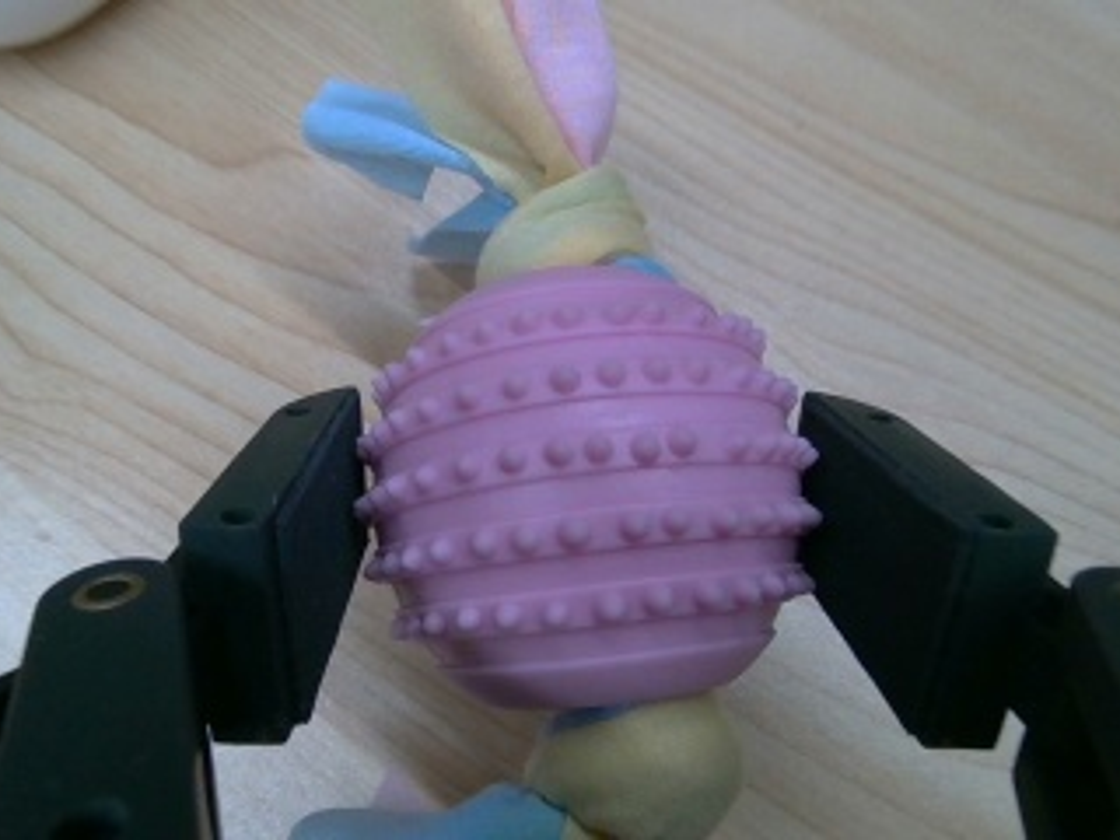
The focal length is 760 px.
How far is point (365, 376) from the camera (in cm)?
15.0
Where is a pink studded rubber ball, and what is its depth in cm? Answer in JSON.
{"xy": [586, 509], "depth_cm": 7.5}
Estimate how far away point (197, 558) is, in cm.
7.0
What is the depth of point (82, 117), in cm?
16.3
